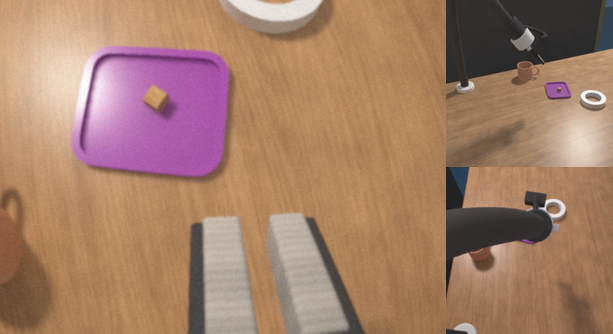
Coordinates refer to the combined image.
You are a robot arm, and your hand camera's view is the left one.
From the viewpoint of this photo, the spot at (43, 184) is 30 centimeters away.
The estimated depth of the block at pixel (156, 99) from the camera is 29 centimeters.
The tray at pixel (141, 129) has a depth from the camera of 30 centimeters.
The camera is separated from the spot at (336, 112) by 32 centimeters.
